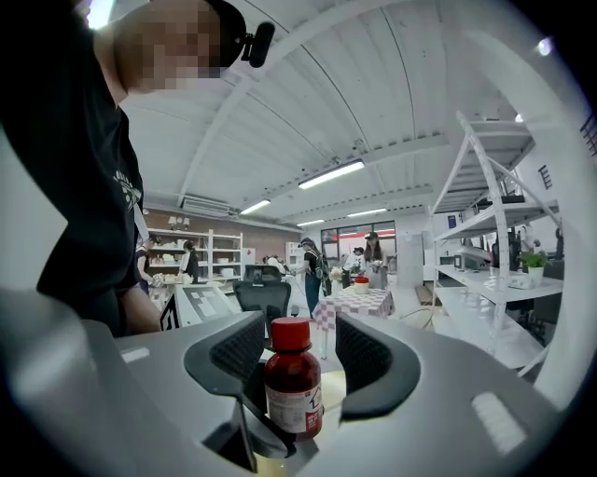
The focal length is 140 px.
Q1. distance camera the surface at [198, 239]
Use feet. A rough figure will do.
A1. 12 feet

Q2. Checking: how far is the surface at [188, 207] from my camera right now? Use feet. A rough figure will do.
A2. 11 feet

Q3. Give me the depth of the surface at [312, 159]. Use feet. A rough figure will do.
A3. 7 feet

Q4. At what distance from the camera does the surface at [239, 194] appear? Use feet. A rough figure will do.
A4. 12 feet

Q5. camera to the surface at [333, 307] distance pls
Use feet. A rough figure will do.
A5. 5 feet

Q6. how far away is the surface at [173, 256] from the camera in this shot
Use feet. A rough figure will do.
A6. 10 feet

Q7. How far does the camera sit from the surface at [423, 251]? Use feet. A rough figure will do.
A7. 13 feet

